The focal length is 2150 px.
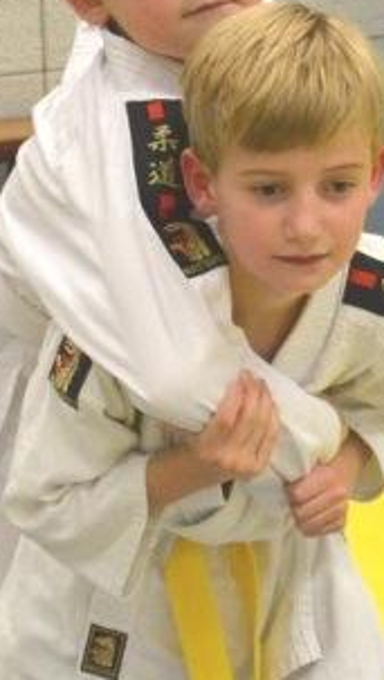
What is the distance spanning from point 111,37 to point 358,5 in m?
6.86

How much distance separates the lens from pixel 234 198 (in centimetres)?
217

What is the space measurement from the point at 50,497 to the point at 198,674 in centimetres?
27

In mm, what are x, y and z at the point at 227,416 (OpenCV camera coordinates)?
(36, 77, 2155)

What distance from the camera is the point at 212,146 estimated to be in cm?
217

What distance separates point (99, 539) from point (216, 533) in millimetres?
131

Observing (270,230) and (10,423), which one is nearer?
(270,230)

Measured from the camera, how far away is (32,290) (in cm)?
252

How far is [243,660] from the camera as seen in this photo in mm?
2438

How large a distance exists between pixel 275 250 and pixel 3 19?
6.30m

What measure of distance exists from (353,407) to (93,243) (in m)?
0.36

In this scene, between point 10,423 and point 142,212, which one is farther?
point 10,423

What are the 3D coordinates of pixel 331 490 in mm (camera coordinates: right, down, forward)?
(147, 159, 2272)

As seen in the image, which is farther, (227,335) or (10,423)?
(10,423)

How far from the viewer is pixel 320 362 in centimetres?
231

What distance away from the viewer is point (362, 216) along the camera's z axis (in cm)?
219

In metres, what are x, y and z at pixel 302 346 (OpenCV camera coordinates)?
(0.12, 0.01, 2.29)

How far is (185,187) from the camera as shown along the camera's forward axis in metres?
2.25

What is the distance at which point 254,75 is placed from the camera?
2.12 meters

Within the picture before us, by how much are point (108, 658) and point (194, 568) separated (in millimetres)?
144

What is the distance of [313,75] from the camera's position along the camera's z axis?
83.3 inches
